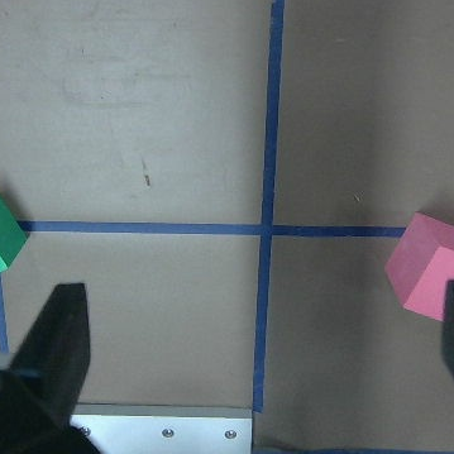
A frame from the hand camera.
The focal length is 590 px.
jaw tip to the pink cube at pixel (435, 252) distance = 12.9 inches
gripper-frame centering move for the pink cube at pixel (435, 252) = 5.7 inches right, 3.9 inches down
